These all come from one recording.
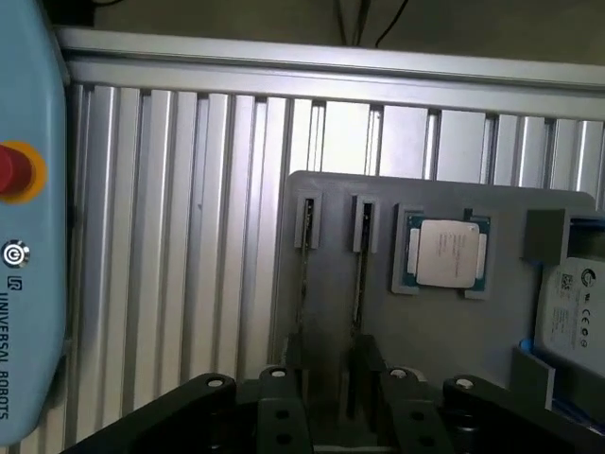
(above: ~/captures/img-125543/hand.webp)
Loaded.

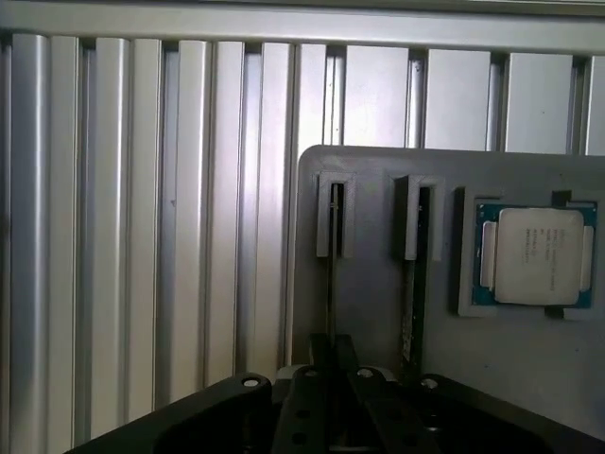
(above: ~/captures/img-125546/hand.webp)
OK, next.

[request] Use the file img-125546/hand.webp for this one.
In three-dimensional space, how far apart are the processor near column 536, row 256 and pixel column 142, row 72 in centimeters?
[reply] roughly 20.2 cm
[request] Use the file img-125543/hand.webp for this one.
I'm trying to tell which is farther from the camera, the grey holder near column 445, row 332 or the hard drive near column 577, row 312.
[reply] The grey holder is further away.
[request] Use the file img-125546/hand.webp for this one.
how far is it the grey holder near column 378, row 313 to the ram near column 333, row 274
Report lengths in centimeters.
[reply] 3.0 cm
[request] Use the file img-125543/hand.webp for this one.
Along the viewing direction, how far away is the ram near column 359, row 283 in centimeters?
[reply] Roughly 24.3 cm from the viewpoint.
